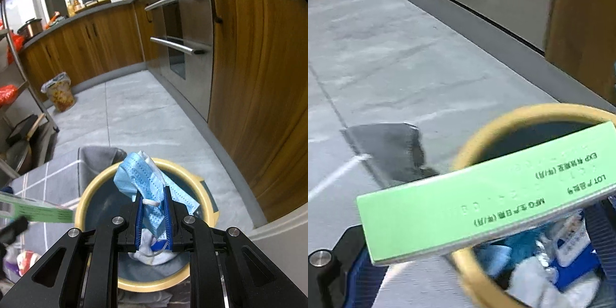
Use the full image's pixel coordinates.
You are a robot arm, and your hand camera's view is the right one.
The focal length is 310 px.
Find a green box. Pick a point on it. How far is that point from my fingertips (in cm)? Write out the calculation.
Where the fingertips would meet: at (492, 199), depth ~ 13.1 cm
Green box: at (491, 194), depth ~ 7.9 cm
Ahead = object depth - fingertip depth = 7.9 - 13.1 = -5.2 cm
Right of the fingertips ~ 0.0 cm
Down from the fingertips ~ -1.5 cm
Straight-line distance = sqrt(ahead**2 + right**2 + down**2) = sqrt((-5.2)**2 + 0.0**2 + (-1.5)**2) = 5.4 cm
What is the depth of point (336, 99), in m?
0.732
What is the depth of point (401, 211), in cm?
7.6
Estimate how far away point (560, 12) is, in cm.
59.8
